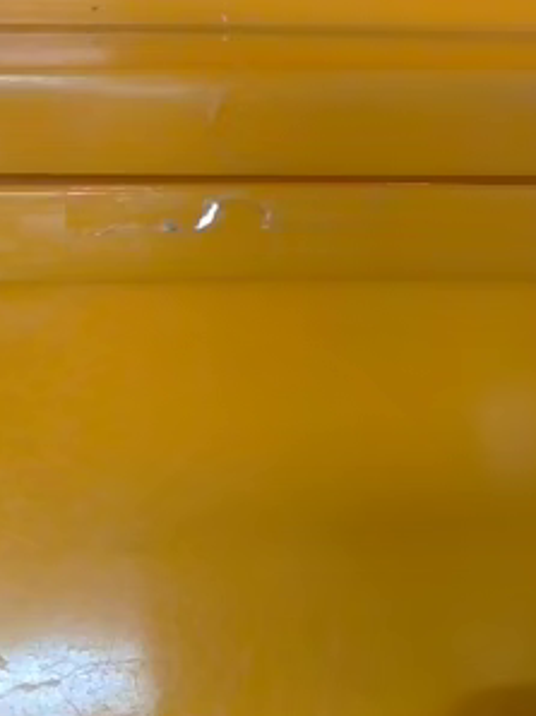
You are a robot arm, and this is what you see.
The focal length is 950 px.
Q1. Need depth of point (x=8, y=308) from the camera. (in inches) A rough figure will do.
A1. ~8 in

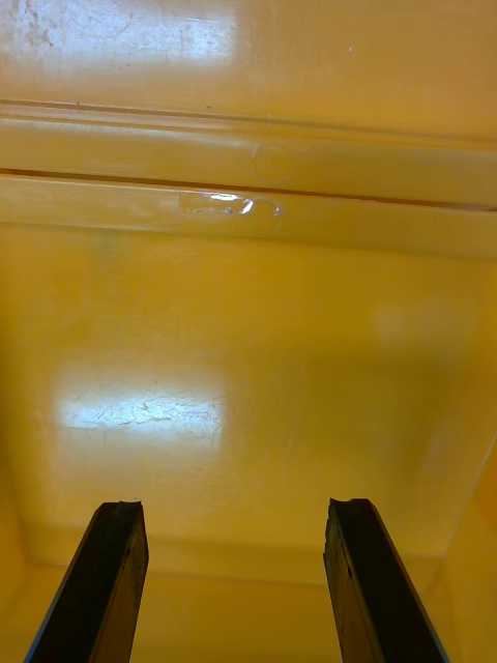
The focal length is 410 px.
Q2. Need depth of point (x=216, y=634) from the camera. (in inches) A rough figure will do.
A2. ~11 in

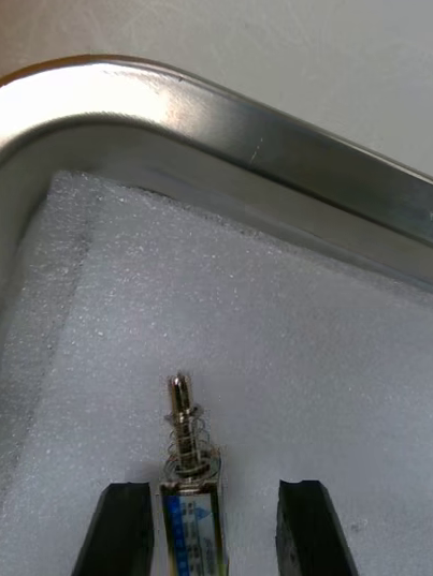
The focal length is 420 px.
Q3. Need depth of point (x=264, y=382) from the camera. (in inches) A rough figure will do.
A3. ~4 in

